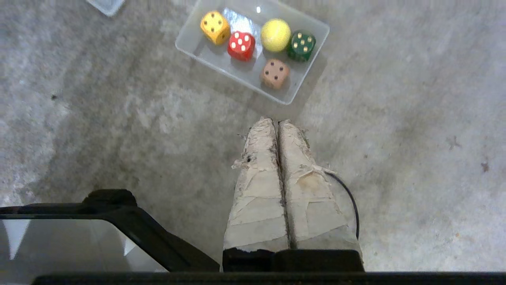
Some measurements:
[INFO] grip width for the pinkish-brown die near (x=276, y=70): 4.9 cm.
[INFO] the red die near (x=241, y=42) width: 5.4 cm.
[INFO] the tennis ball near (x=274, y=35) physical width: 6.1 cm.
